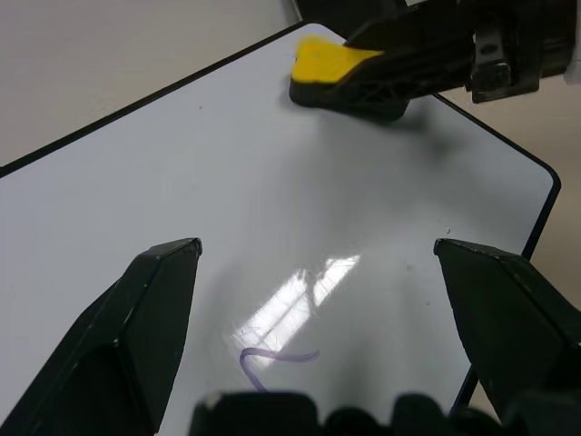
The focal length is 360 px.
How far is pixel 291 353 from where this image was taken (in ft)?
0.45

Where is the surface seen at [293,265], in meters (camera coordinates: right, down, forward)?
(0.001, 0.020, 0.159)

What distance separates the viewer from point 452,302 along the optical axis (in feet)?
0.32

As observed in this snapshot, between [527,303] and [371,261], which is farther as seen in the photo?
[371,261]

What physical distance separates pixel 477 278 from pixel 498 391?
2.4 cm

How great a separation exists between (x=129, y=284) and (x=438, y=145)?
0.19 meters

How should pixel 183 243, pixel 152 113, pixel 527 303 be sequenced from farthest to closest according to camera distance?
pixel 152 113
pixel 183 243
pixel 527 303

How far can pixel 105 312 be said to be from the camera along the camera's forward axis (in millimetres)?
64

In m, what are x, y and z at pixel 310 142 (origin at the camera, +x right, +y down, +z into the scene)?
(0.011, -0.042, 0.195)

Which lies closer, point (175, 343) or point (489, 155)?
point (175, 343)

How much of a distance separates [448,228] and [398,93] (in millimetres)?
71

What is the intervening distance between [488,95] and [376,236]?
78mm

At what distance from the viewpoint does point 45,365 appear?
0.189 feet

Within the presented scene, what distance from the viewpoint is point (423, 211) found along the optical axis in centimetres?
18.1

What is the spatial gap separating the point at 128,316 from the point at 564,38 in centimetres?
17.3

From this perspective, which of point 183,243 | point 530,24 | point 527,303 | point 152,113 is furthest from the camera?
point 152,113

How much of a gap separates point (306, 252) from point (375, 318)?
0.134ft

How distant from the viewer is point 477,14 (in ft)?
0.47

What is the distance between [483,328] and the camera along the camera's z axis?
8.0 centimetres

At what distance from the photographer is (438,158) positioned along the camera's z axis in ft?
0.66

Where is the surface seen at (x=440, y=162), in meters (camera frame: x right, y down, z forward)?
(0.084, -0.032, 0.199)

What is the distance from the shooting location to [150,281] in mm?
70
